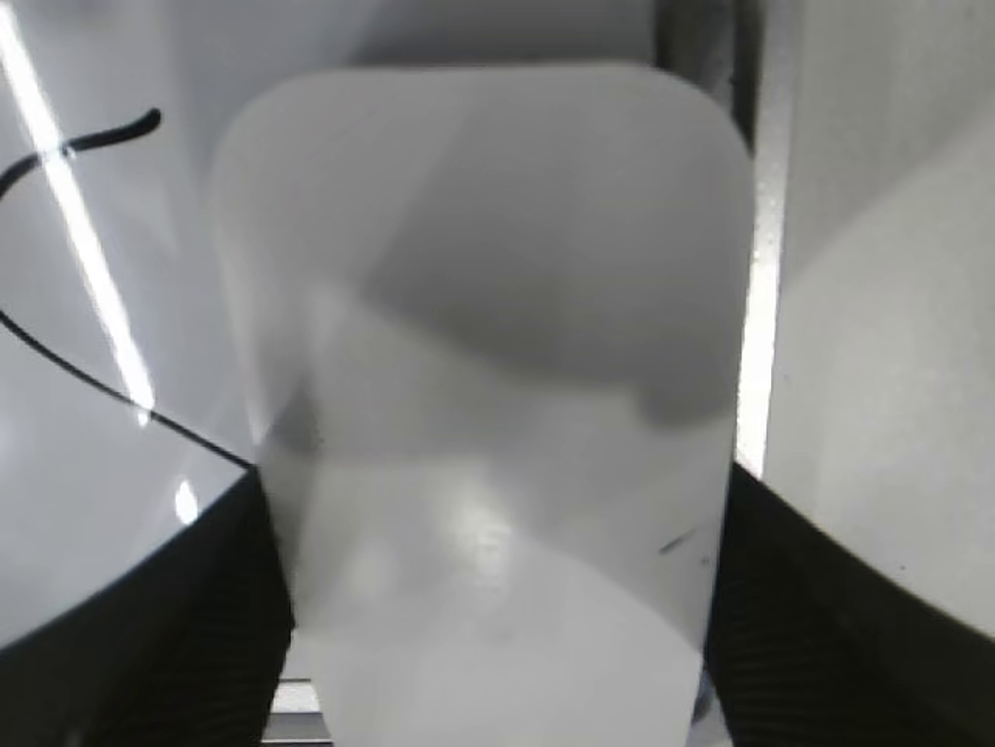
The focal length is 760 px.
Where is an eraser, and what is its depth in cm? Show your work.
Position in the image: (482, 389)
Edges: (260, 405), (734, 405)
Span in the image = 734 - 260 = 474 px
Actual span ≈ 5.7 cm
Depth = focal length · actual span / span in the image = 760 · 5.7 / 474 = 9.1 cm
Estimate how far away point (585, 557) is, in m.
0.100
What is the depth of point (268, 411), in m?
0.093
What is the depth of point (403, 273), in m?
0.084
